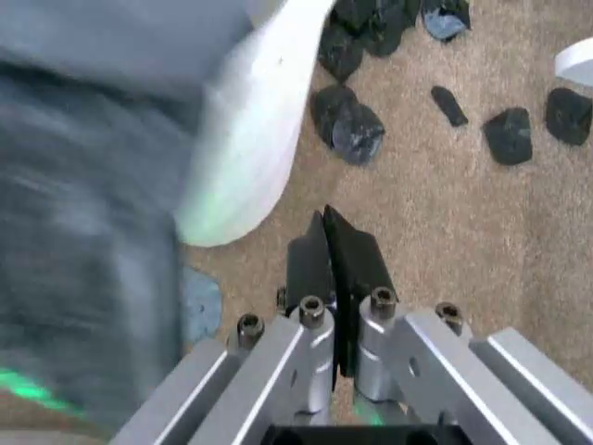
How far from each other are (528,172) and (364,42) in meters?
0.250

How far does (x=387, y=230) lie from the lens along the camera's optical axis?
0.363 metres

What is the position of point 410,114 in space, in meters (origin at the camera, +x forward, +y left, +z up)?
(0.391, -0.154, 0.107)

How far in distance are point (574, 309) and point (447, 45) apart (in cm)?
29.4

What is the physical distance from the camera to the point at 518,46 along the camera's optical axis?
415 millimetres

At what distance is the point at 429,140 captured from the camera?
15.22 inches

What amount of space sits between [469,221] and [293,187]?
0.727 ft

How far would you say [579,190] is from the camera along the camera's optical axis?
0.383 metres

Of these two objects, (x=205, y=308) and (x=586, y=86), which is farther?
(x=586, y=86)

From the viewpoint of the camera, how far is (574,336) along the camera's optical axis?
34.9cm

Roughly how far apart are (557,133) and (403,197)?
226mm

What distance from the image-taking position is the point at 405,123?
0.389 m

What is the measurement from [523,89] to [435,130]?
13.7cm

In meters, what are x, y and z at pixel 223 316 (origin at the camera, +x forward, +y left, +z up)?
(0.339, 0.077, -0.078)

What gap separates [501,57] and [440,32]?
91 mm

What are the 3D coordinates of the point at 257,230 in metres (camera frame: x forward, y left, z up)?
(0.360, 0.042, -0.006)

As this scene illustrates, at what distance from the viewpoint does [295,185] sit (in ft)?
1.217

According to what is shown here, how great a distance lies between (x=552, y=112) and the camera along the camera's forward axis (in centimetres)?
39.7

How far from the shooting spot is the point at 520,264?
363 mm
